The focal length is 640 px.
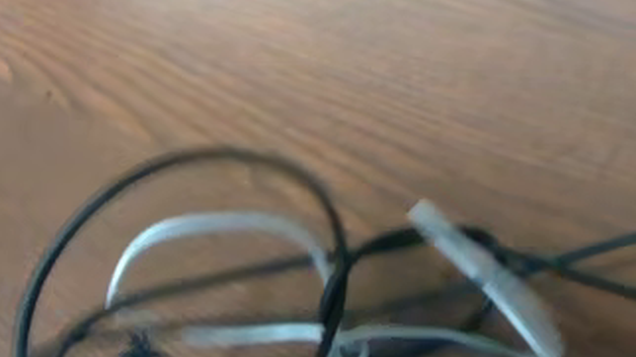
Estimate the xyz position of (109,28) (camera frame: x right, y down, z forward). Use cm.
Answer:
(-16.0, -11.9, 53.5)

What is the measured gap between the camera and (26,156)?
44.8 centimetres

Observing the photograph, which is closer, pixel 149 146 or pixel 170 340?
pixel 170 340

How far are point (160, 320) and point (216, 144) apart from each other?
0.118m

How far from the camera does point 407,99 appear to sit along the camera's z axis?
38.4 centimetres

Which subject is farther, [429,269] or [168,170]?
[168,170]

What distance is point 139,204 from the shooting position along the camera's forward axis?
1.274 ft

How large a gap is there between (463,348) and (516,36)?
218mm

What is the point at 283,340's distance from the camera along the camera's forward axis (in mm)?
300

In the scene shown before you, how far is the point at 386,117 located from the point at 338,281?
11.3cm

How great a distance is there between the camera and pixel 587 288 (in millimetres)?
270

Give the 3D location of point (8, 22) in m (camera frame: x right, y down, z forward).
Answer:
(-0.255, -0.132, 0.584)

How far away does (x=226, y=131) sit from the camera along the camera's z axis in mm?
412

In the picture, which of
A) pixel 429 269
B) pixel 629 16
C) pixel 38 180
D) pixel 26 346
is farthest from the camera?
pixel 38 180

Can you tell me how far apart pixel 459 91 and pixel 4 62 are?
0.363m

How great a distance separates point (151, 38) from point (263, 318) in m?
0.279

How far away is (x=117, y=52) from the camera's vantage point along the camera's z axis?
1.661 ft

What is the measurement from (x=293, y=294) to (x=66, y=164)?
7.68 inches

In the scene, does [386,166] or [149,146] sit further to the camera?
[149,146]

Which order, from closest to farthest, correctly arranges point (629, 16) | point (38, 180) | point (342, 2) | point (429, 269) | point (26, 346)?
point (429, 269) → point (26, 346) → point (629, 16) → point (38, 180) → point (342, 2)

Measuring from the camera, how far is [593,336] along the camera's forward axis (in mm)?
255

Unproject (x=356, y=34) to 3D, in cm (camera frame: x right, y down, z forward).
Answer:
(2.8, -10.0, 44.4)

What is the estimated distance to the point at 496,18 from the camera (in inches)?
16.33
